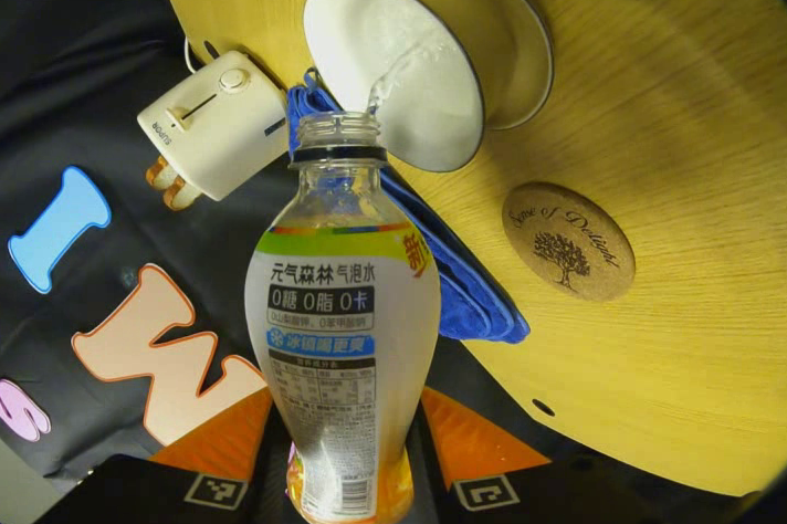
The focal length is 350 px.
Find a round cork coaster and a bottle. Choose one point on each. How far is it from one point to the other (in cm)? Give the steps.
Round cork coaster: pixel (566, 236), depth ≈ 17.4 cm
Bottle: pixel (345, 280), depth ≈ 8.0 cm
Offset in the image plane ≈ 12.4 cm
Depth offset = 17.4 − 8.0 = 9.4 cm
Total distance = √(offset in the image plane² + depth offset²) = √(12.4² + 9.4²) = 15.6 cm
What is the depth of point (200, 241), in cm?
63.1
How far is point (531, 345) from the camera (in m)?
0.357
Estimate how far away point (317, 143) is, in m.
0.092
